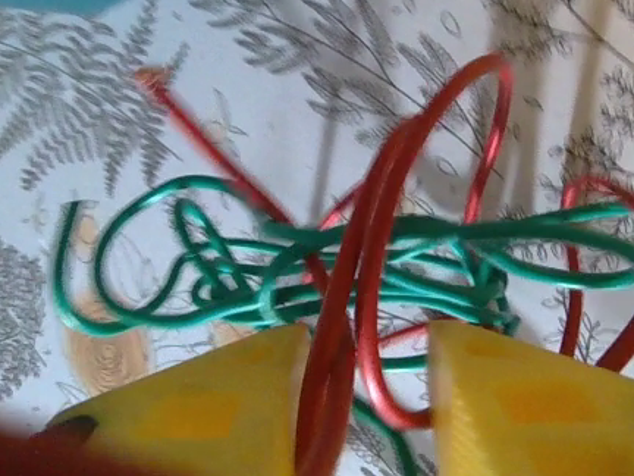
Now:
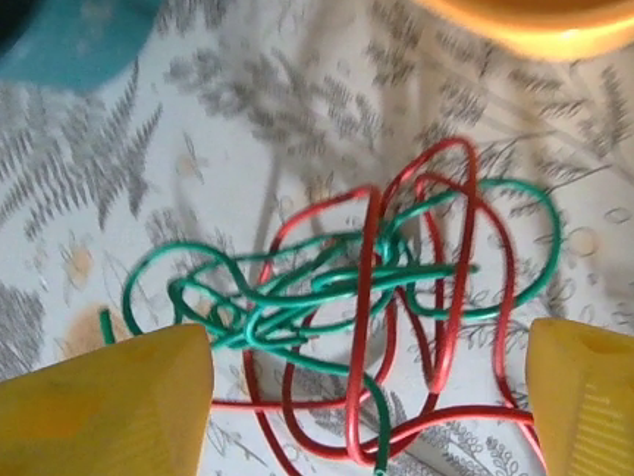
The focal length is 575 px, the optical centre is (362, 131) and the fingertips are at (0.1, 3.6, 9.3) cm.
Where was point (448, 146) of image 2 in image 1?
[605, 171]
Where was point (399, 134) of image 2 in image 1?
[528, 139]
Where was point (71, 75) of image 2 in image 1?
out of view
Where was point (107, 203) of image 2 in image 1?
[116, 162]
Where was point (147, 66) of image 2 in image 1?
out of view
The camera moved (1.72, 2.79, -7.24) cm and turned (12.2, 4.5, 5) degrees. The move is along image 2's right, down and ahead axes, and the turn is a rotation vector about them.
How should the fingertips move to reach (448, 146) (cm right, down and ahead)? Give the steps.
Match in image 1: (605, 171)
Lens distortion: small
Without the rotation = (605, 171) rotated by (-12.2, -4.5, -5) degrees = (568, 275)
Shift in y = 275 - 146 = 129 px
Pixels from centre = 275 - 131 = 144 px
Depth = (focal length * move down - pixels from centre * move ahead) / shift = (575 * 2.79 - 144 * (-7.24)) / 129 = (1604.25 - (-1042.56)) / 129 = 2646.81 / 129 = 20.5 cm
Right of the camera = (x - centre x) * depth / focal length = (448 - 362) * 20.5 / 575 = 3.1 cm
Down from the camera = (y - centre y) * depth / focal length = (146 - 131) * 20.5 / 575 = 0.5 cm
Offset = (right, down, depth) - fingertips = (3.1, 0.5, 20.5) - (0.1, 3.6, 9.3) = (3.0, -3.1, 11.2) cm
Between the fingers? no
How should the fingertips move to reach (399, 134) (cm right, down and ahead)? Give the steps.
Match in image 1: (528, 139)
Lens distortion: small
Without the rotation = (528, 139) rotated by (-12.2, -4.5, -5) degrees = (489, 249)
Shift in y = 249 - 134 = 115 px
Pixels from centre = 249 - 131 = 118 px
Depth = (focal length * move down - pixels from centre * move ahead) / shift = (575 * 2.79 - 118 * (-7.24)) / 115 = (1604.25 - (-854.32)) / 115 = 2458.57 / 115 = 21.4 cm
Right of the camera = (x - centre x) * depth / focal length = (399 - 362) * 21.4 / 575 = 1.4 cm
Down from the camera = (y - centre y) * depth / focal length = (134 - 131) * 21.4 / 575 = 0.1 cm
Offset = (right, down, depth) - fingertips = (1.4, 0.1, 21.4) - (0.1, 3.6, 9.3) = (1.3, -3.5, 12.1) cm
Between the fingers? no
